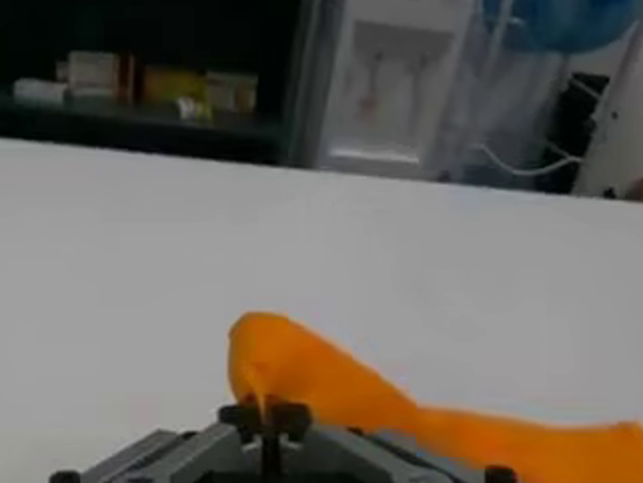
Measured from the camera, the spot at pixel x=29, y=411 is 0.3 m away.
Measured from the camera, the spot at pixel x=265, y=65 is 1.9 m away.
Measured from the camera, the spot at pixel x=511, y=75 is 2.1 m away.
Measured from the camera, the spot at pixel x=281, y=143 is 1.7 m away.
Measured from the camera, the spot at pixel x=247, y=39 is 1.9 m away.
